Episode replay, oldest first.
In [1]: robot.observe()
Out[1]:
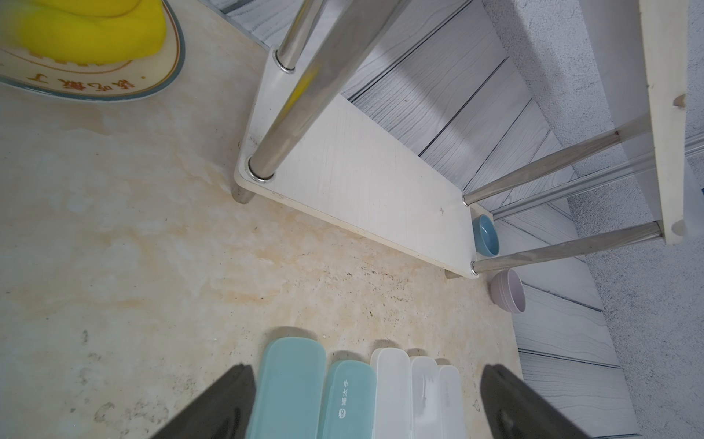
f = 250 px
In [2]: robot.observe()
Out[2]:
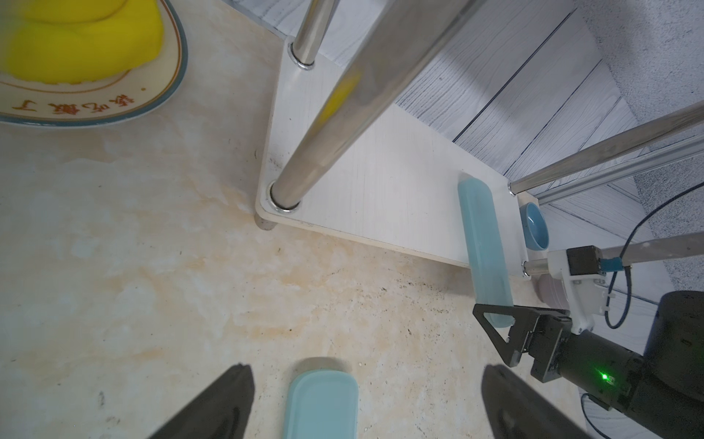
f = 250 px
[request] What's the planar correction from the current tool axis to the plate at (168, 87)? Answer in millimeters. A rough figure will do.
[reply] left: 177mm / up: 98mm
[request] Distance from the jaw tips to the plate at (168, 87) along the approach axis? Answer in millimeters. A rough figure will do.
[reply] 197mm
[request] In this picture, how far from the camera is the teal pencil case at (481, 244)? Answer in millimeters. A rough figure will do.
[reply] 362mm
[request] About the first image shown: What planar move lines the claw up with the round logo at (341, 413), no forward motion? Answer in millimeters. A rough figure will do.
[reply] left: 23mm / down: 226mm
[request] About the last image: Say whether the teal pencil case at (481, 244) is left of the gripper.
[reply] nope
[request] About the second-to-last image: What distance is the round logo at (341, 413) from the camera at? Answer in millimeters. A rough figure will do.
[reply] 295mm
